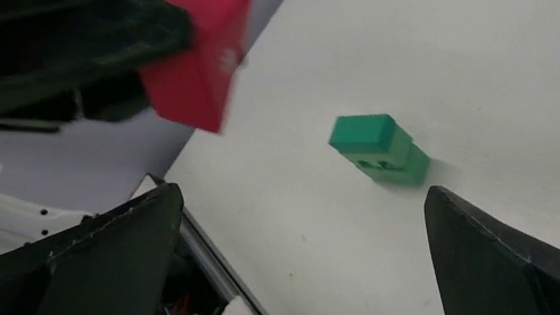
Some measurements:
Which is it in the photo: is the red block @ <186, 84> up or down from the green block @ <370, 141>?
Up
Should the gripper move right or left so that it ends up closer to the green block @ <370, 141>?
Right
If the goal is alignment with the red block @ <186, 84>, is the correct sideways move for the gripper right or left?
Left
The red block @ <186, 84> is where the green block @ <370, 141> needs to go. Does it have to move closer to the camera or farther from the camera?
Closer
